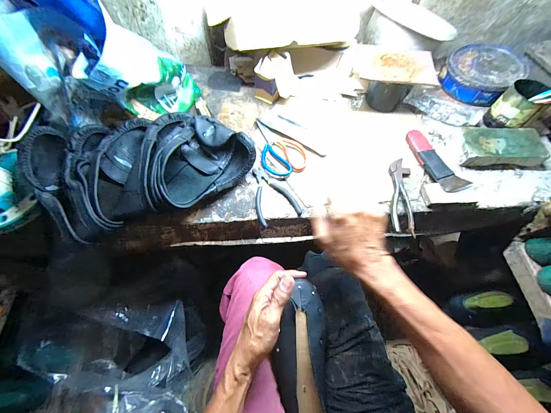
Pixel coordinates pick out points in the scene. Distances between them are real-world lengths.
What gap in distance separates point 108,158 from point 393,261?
0.54m

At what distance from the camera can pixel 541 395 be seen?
535 millimetres

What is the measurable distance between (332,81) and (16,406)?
47.92 inches

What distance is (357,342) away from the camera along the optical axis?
1.331 feet

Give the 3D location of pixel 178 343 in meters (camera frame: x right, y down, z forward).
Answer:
(-0.260, 0.366, 0.633)

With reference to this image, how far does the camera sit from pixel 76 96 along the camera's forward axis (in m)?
0.46

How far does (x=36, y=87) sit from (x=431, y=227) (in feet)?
2.79

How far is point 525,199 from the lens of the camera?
0.52 meters

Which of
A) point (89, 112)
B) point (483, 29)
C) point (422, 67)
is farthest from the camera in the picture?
point (483, 29)

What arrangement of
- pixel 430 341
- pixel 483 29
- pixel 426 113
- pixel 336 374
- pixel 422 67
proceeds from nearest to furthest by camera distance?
pixel 430 341, pixel 336 374, pixel 422 67, pixel 426 113, pixel 483 29

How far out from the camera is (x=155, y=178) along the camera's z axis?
43.6 centimetres

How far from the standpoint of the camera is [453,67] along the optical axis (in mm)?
642

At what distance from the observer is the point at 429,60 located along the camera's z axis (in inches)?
23.03

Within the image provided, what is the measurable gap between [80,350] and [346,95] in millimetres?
1102

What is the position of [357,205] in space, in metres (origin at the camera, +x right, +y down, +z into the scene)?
(0.181, -0.001, 0.521)

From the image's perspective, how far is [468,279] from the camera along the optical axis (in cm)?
86.2

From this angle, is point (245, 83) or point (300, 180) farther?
point (245, 83)

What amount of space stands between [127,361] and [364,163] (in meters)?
0.98

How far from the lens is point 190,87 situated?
614 mm

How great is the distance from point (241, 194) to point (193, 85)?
339 millimetres

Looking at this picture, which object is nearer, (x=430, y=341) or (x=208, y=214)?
(x=430, y=341)

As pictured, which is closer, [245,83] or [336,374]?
[336,374]

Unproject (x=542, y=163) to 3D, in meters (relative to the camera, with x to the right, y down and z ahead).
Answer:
(0.630, -0.101, 0.559)
